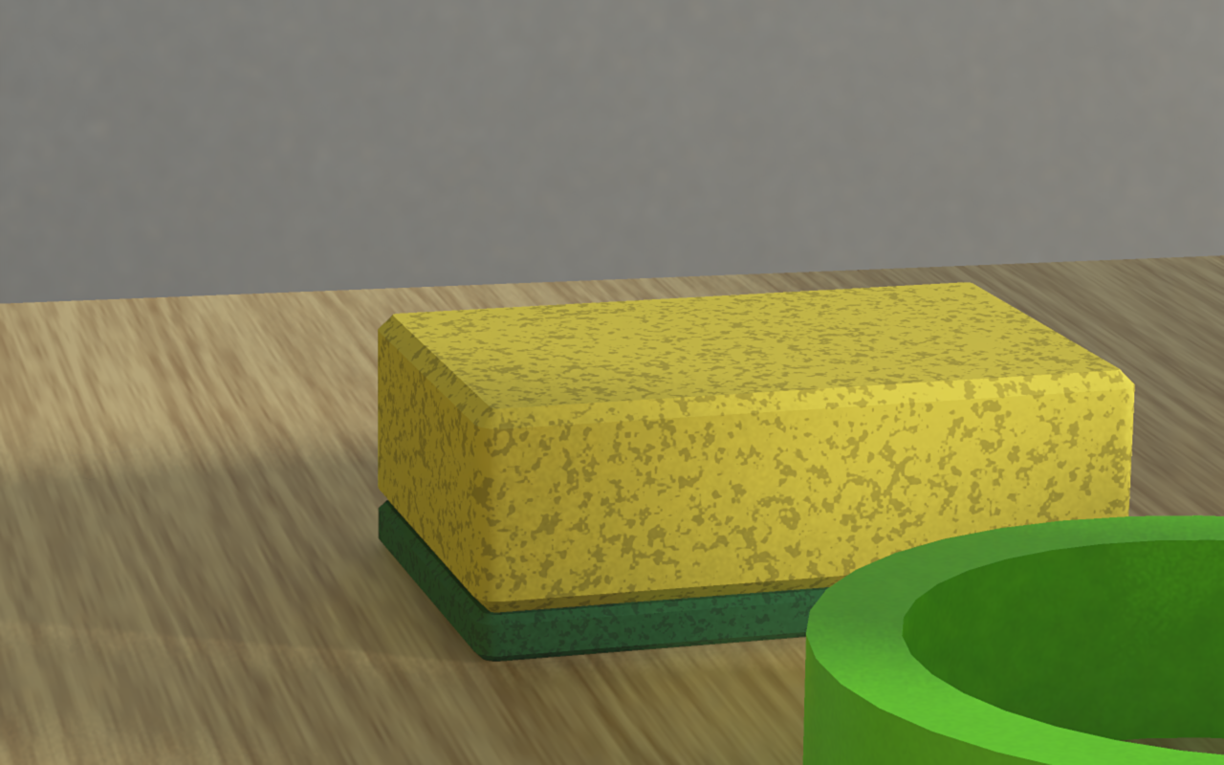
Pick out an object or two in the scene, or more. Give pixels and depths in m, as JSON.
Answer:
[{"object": "sponge", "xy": [721, 454], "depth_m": 0.497}]

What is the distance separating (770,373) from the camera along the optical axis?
19.99 inches

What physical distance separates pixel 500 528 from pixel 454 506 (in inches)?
0.50

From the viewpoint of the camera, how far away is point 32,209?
3.581 meters

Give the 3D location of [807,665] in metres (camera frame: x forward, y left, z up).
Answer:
(0.428, -0.021, -0.030)

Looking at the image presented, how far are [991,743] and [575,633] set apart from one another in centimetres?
11.0

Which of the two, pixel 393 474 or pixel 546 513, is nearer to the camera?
pixel 546 513

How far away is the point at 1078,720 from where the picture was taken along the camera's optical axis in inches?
18.41

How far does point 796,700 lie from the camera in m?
0.483

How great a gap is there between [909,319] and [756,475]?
0.049 metres

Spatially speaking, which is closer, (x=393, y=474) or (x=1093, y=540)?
(x=1093, y=540)

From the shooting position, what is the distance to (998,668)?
46.0cm

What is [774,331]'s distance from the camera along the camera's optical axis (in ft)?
1.739

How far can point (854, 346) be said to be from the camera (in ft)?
1.713

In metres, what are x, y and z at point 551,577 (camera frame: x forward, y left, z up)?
(0.494, 0.007, -0.024)

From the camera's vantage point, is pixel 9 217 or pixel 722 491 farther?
pixel 9 217

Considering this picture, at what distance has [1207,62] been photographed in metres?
3.232

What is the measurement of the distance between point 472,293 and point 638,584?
7.92 inches
